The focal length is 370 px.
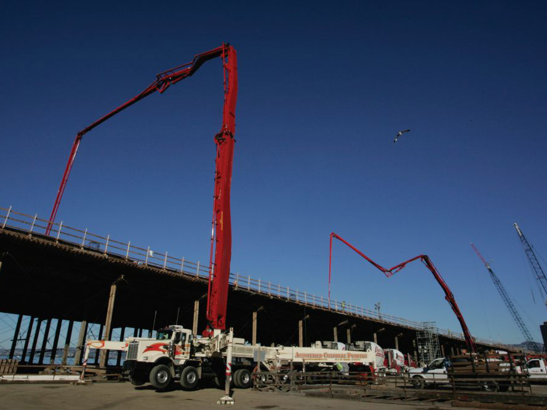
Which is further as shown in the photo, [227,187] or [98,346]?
[227,187]

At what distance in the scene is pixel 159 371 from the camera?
18223 millimetres

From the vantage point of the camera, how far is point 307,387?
20.7 m

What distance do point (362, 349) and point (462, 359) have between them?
37.0 feet

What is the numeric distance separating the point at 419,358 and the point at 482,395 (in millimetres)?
64163

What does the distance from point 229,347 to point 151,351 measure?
4.83 metres

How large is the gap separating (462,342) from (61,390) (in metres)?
82.7

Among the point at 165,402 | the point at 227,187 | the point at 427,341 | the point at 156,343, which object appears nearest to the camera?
the point at 165,402

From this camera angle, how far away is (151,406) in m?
13.0

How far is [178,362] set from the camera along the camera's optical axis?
63.0 feet

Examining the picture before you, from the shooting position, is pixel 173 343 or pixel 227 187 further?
pixel 227 187

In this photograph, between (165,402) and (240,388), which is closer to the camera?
(165,402)

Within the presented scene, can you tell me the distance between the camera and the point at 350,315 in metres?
48.7

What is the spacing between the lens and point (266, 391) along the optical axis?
68.1 feet

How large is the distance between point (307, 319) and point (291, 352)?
22.4 meters

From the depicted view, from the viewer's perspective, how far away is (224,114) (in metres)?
26.3

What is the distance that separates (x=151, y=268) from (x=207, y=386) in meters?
9.96

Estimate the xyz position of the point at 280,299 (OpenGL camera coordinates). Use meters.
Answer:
(0.74, -9.89, -38.91)

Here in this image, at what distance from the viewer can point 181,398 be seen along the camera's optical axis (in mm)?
16205

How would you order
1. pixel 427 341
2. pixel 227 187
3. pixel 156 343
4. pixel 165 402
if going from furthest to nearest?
pixel 427 341
pixel 227 187
pixel 156 343
pixel 165 402

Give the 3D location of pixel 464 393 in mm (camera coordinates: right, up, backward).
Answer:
(7606, -7524, -15063)

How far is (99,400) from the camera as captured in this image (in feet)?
45.7

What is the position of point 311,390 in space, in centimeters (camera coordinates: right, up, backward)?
(226, -1128, -2276)
